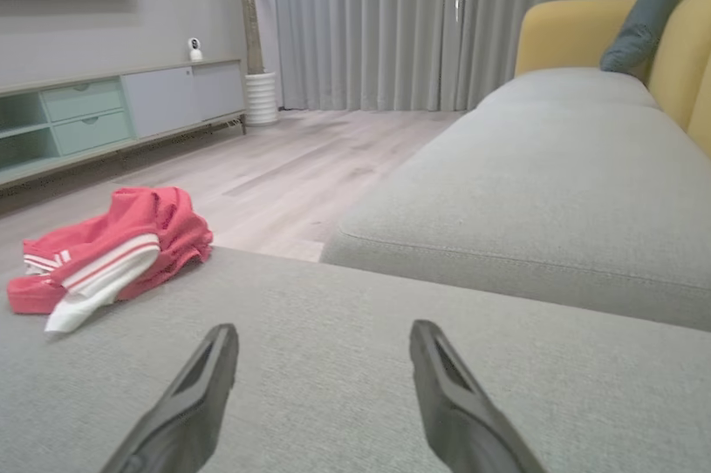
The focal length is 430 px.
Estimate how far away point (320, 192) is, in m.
1.840
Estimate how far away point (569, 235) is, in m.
0.491
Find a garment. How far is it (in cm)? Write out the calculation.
Pixel: (109, 256)
Edges: (11, 304), (192, 208)
Size in pixels = sqrt((192 - 11)^2 + (304 - 208)^2) = 205 px
Actual size ≈ 18.6 cm
Distance from the camera = focal length * actual size / size in pixels = 430 * 18.6 / 205 = 39.0 cm
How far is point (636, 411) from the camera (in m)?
0.224
